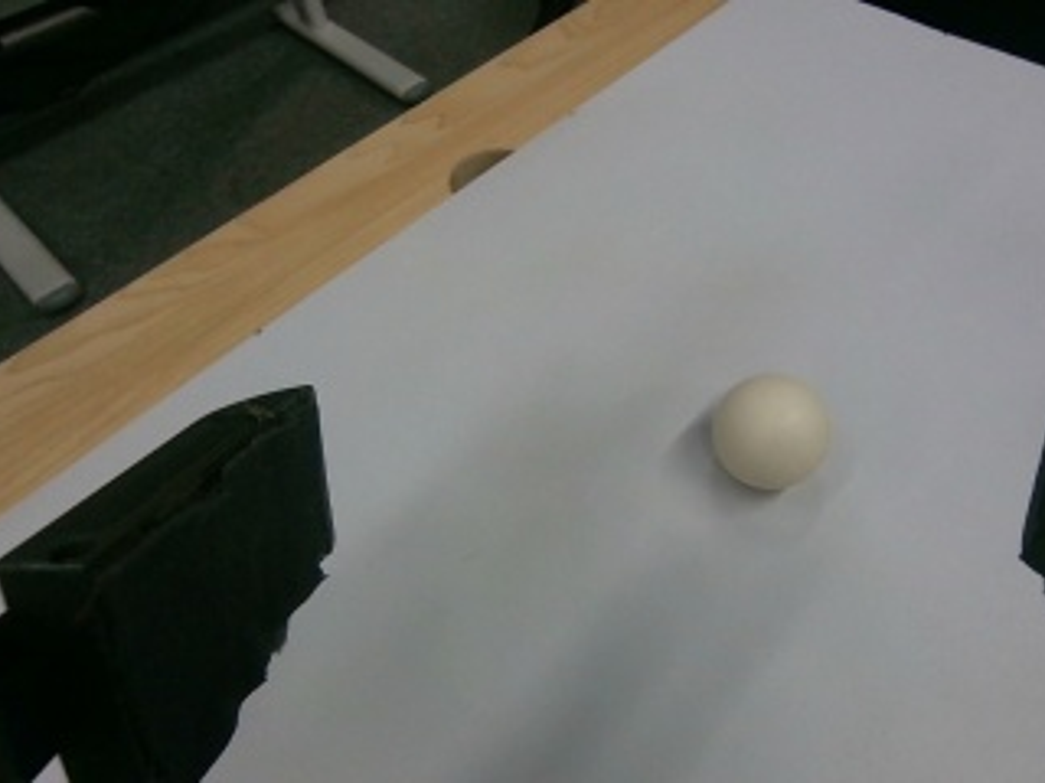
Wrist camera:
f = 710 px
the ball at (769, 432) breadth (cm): 4
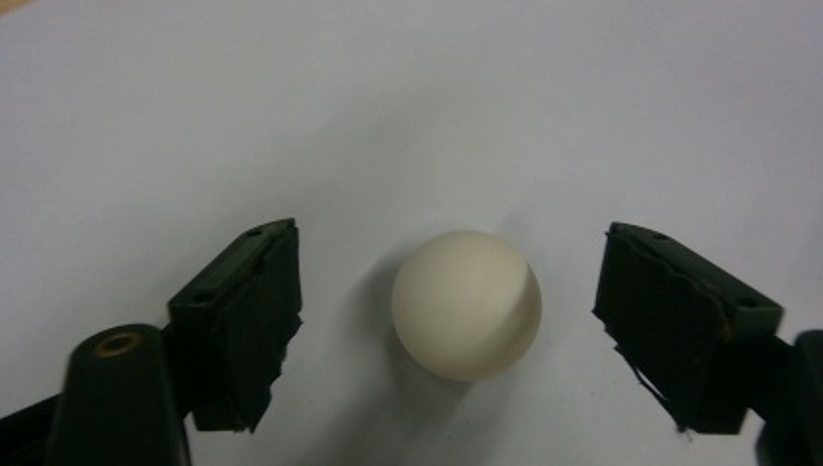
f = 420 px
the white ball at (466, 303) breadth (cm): 4
